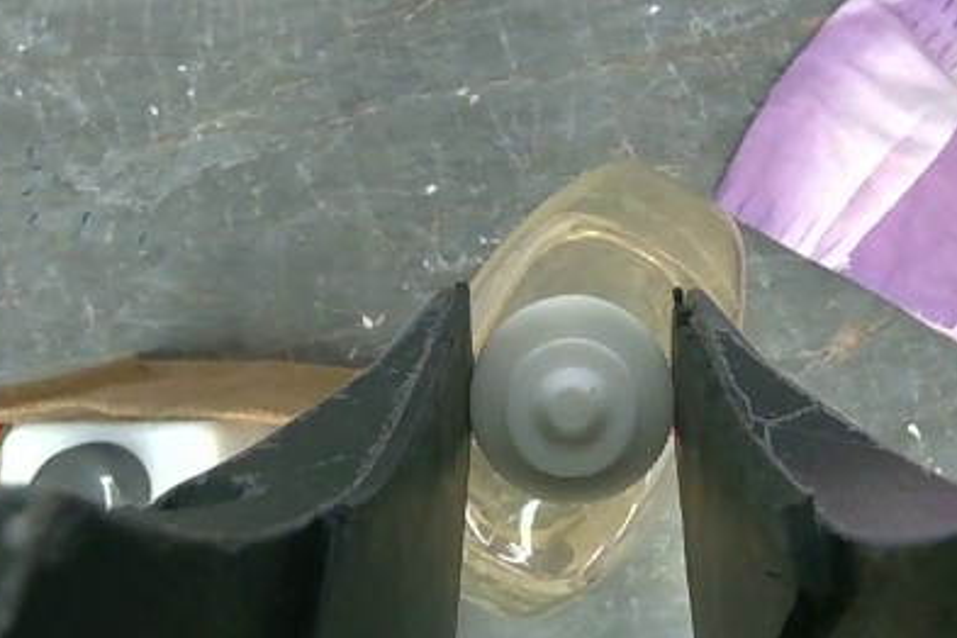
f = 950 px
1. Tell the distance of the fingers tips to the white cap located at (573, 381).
0.021 meters
